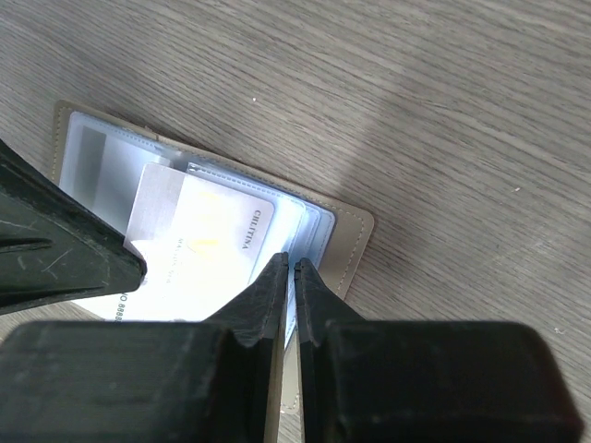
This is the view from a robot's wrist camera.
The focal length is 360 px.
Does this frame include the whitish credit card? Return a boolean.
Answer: True
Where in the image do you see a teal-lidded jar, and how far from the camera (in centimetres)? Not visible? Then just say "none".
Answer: none
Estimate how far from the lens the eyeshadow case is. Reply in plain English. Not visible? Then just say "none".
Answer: none
